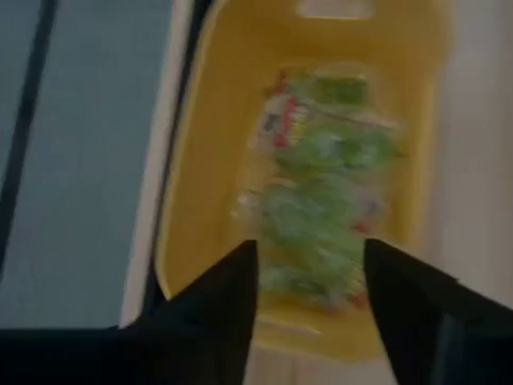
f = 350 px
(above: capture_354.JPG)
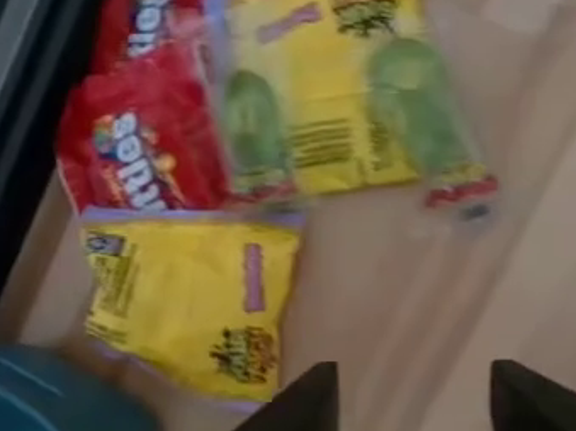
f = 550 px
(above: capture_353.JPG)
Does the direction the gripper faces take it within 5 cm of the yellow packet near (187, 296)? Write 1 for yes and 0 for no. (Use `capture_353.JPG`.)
0
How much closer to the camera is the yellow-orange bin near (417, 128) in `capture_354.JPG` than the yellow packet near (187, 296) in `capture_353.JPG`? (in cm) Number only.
4.0
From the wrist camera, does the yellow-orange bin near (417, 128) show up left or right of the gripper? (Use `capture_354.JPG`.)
right
